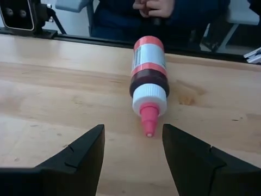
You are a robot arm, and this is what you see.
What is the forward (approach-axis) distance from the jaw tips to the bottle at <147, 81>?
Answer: 4.3 cm.
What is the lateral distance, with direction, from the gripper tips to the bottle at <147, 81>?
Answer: Right 1.3 cm.
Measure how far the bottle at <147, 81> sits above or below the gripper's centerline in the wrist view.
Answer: Up 2.0 cm.
